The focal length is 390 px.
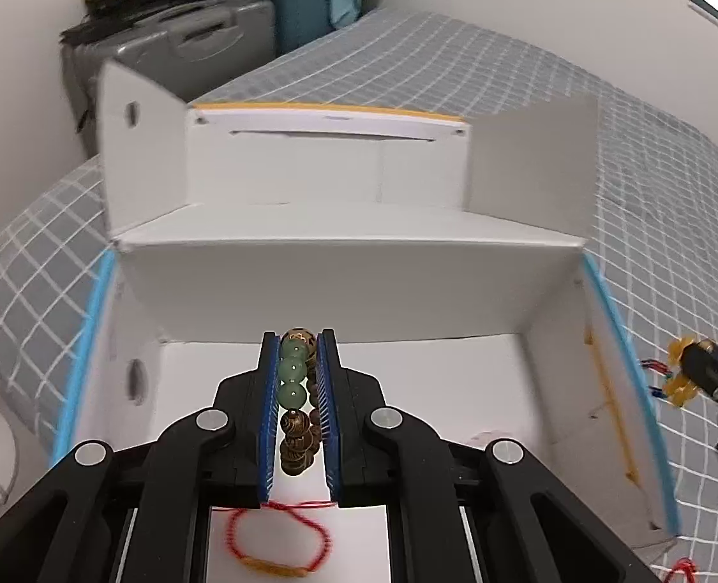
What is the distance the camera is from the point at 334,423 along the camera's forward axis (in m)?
0.080

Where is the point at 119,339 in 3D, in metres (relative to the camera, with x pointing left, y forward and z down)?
(0.141, 0.203, 0.032)

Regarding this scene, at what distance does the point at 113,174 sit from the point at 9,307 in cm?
23.2

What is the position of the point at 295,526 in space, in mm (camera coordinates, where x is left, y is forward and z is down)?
(36, 228, 159)

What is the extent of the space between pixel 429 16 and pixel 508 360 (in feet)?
3.519

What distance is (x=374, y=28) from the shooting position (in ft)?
2.871

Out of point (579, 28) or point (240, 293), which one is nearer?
point (240, 293)

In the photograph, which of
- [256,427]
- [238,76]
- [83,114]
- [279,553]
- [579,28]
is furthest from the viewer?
[579,28]

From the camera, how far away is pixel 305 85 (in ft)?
2.133

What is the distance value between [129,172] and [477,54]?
94.3cm

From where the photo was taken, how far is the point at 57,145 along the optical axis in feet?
2.049

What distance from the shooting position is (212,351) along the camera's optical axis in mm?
296

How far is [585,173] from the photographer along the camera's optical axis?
261mm

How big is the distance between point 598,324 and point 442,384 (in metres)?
0.134

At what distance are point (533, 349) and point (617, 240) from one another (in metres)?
0.310

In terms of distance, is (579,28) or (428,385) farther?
(579,28)

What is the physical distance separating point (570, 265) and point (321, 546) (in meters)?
0.269

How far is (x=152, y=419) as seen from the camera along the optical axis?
0.251 m

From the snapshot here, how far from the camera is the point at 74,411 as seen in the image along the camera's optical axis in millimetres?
142

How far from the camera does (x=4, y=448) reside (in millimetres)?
575

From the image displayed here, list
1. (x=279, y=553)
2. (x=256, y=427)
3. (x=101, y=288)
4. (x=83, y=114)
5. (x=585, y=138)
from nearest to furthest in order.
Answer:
(x=256, y=427)
(x=101, y=288)
(x=279, y=553)
(x=585, y=138)
(x=83, y=114)

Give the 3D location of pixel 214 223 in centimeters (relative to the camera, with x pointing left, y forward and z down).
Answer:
(9.7, 24.8, -4.5)
